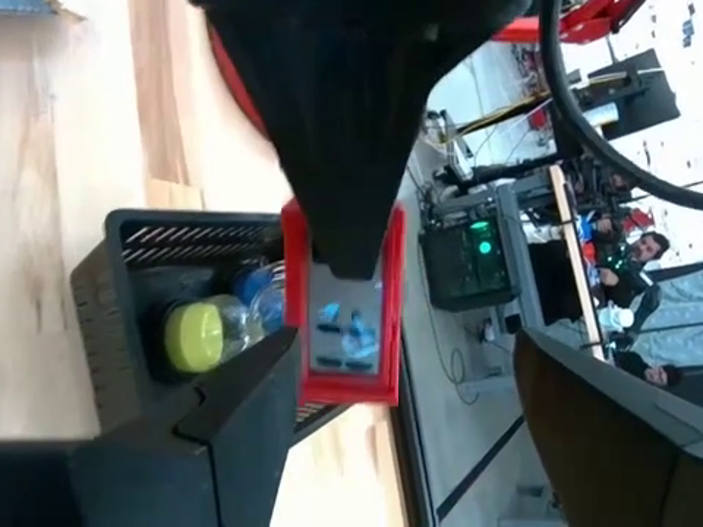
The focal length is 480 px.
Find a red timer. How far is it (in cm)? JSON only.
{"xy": [344, 312], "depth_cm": 13.8}
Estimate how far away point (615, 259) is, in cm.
302.8
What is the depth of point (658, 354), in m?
3.054
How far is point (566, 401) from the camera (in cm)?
8.2
